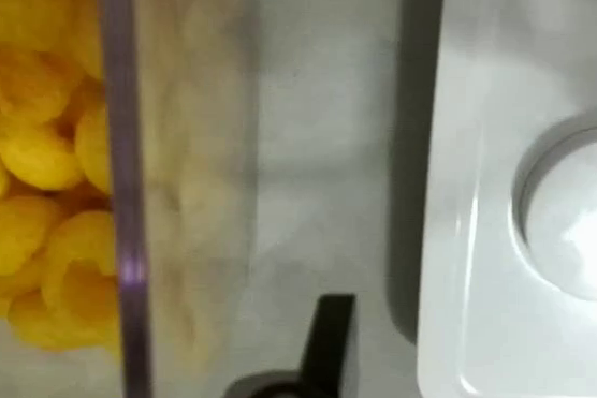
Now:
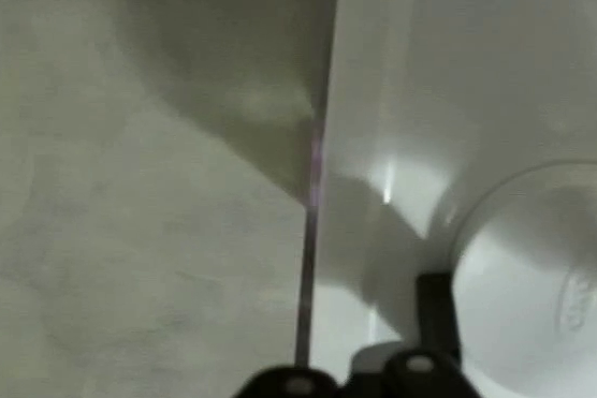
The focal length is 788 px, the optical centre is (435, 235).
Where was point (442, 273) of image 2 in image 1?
moved
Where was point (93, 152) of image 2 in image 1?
out of view
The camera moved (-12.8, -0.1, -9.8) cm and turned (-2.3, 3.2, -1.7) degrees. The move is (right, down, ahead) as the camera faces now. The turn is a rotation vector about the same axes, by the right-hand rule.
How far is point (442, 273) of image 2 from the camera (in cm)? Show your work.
Match in image 1: it moved, so can't triangulate
Depth by eye ≈ 16.2 cm
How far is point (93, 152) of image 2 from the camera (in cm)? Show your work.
Match in image 1: out of view, so can't triangulate
Depth by eye ≈ 33.9 cm
